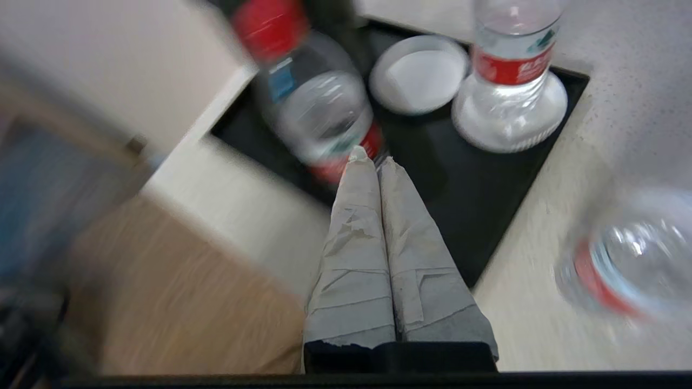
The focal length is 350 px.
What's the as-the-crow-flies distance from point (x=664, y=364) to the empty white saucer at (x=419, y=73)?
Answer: 33.3cm
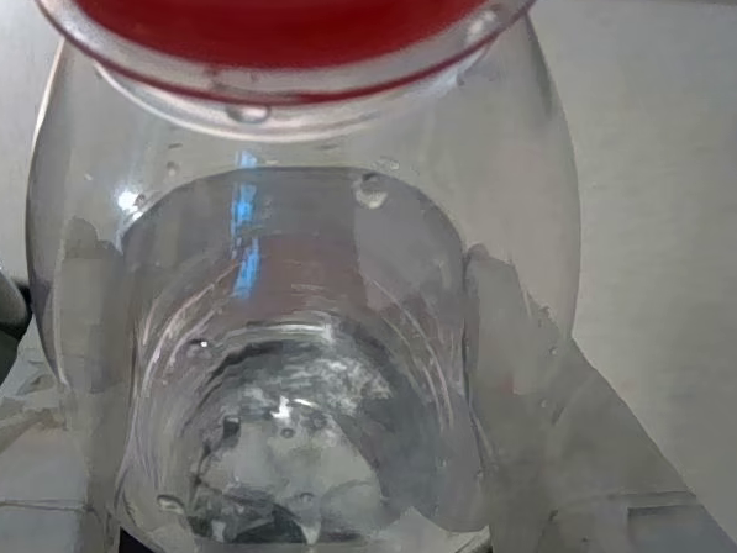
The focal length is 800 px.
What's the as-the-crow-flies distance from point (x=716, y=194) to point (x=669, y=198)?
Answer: 2.4cm
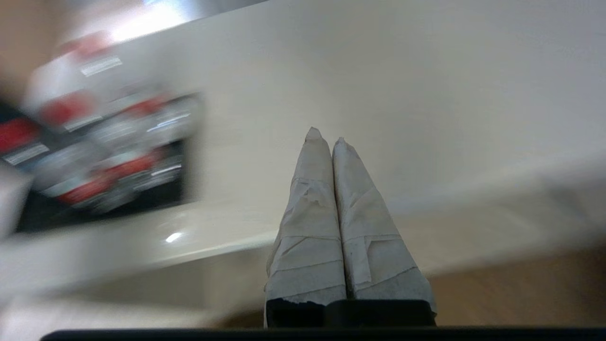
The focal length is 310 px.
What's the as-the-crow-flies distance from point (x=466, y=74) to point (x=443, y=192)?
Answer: 24.5cm
